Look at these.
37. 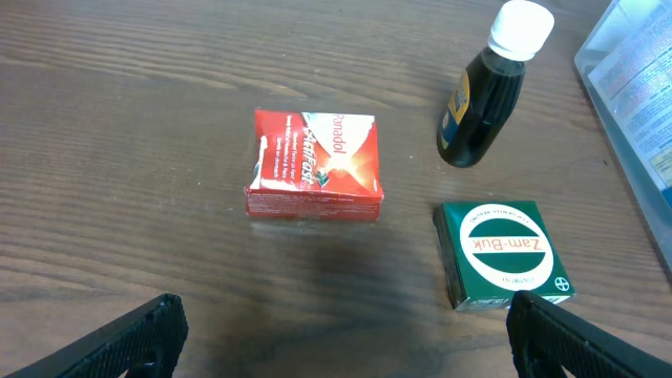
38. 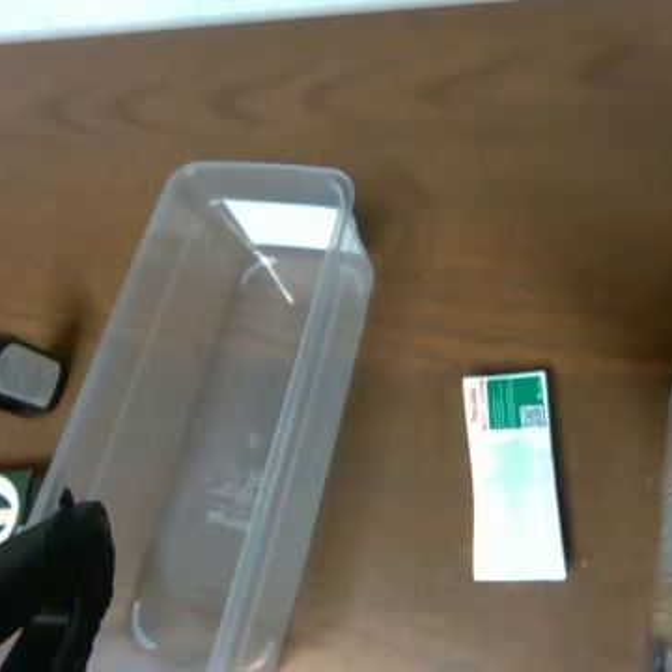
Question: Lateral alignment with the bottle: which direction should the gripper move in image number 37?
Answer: right

